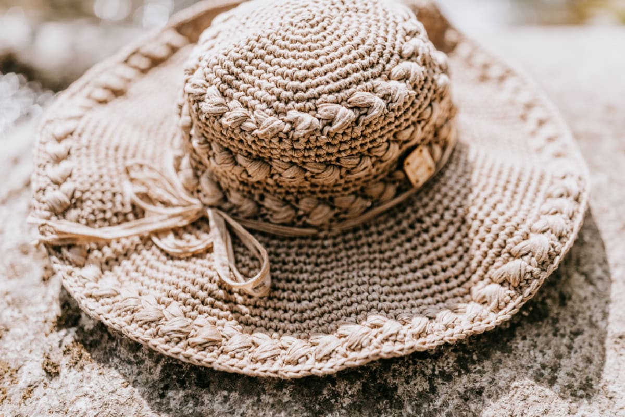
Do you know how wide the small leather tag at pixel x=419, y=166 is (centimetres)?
Maybe 2.2 centimetres.

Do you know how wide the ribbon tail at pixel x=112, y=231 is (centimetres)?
Maybe 0.9 centimetres.

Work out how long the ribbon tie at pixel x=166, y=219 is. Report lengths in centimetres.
Roughly 16.0 centimetres at its longest.

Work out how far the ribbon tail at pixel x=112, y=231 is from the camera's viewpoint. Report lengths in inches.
About 18.5 inches.

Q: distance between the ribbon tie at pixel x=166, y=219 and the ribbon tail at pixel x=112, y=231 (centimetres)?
approx 3.8 centimetres

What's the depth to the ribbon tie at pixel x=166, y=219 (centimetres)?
Estimated at 47.3 centimetres.

